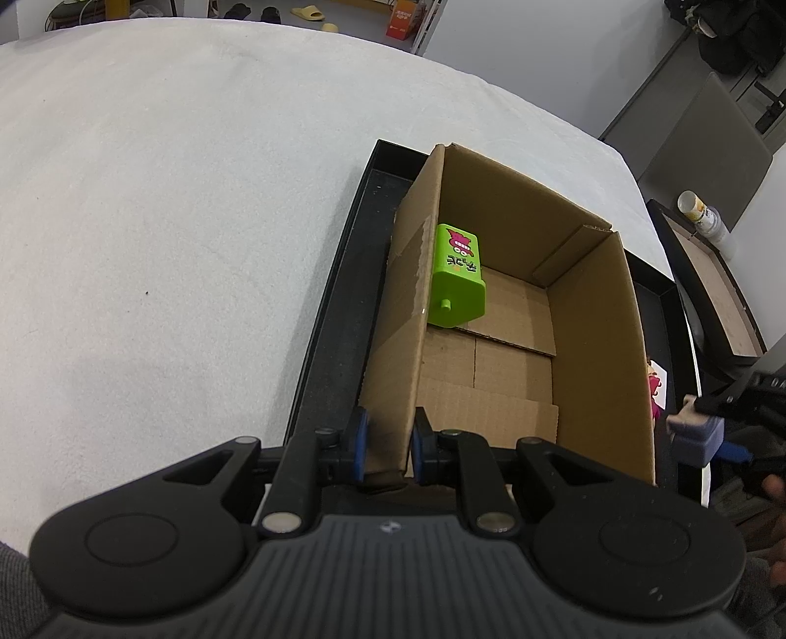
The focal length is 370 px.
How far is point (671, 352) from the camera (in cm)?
33.3
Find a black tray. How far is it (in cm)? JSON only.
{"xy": [333, 313], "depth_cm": 23.1}
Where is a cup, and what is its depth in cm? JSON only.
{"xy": [698, 214], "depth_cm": 56.6}
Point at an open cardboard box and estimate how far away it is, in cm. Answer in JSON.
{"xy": [597, 334], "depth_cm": 22.0}
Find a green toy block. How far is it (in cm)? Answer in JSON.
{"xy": [457, 275], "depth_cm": 20.0}
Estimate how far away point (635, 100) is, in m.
1.047
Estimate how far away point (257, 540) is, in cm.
5.5
